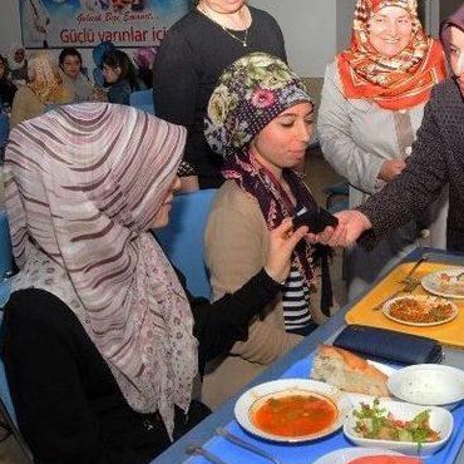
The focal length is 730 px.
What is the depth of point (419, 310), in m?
1.644
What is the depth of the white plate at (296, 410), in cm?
128.1
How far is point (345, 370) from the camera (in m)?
1.337
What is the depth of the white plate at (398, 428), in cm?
118.7
